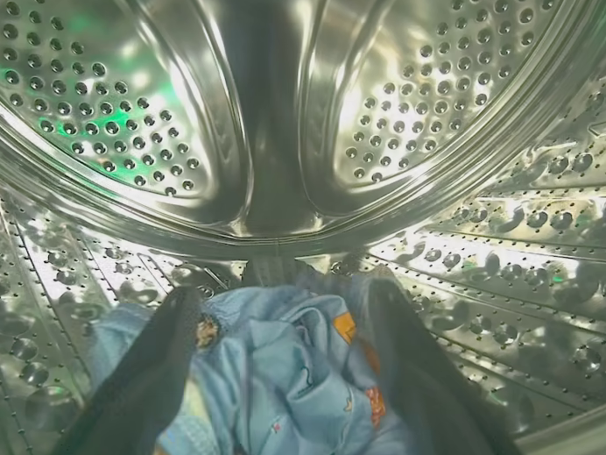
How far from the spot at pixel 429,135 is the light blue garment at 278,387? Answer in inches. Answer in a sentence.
I'd say 10.1 inches.
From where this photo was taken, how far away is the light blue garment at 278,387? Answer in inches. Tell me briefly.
Roughly 7.2 inches from the viewpoint.
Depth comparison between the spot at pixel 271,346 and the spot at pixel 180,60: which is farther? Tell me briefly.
The spot at pixel 180,60.
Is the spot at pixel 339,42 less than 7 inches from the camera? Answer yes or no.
No.
